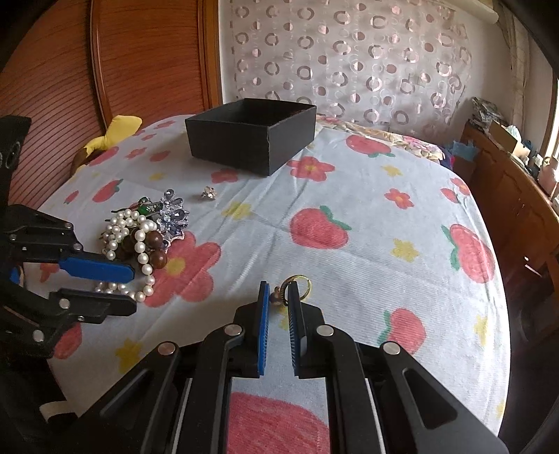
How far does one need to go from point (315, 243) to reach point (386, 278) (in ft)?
0.200

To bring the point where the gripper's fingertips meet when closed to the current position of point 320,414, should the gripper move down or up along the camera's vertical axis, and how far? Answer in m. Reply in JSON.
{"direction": "down", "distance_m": 0.057}

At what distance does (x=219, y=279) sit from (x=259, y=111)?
274mm

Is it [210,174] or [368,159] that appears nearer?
[210,174]

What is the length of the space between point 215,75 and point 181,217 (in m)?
2.290

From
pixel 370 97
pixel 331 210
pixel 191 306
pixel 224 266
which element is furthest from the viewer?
pixel 370 97

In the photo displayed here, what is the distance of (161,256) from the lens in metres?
0.133

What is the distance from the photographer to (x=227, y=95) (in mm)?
1937

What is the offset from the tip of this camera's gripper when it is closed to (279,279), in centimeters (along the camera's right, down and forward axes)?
(0.0, -0.7, 1.2)

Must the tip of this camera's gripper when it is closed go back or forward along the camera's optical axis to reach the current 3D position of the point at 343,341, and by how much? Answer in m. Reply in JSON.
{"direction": "back", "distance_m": 0.058}

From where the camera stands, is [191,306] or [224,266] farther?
[224,266]

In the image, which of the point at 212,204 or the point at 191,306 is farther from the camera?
the point at 212,204

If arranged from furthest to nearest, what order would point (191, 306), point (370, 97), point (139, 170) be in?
point (370, 97) > point (139, 170) > point (191, 306)

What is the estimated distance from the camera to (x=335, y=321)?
0.394 ft

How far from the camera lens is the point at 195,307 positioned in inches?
4.92

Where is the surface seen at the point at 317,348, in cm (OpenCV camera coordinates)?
(1.5, 4.3, 7.4)

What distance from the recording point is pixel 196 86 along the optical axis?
99.1 centimetres

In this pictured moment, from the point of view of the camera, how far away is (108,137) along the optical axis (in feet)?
1.635

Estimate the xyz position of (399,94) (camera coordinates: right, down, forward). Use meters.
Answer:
(1.060, -1.242, 1.366)

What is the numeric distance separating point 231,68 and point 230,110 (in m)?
2.126

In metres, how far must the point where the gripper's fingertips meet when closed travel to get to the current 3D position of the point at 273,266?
0.024

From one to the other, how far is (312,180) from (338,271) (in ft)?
0.377

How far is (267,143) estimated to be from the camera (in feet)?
0.634

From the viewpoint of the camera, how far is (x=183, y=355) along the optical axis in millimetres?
68

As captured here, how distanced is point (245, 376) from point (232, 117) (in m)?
0.332

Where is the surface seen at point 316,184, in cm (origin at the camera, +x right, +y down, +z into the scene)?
(3.9, -5.3, 21.7)

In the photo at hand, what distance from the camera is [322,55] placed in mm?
1369
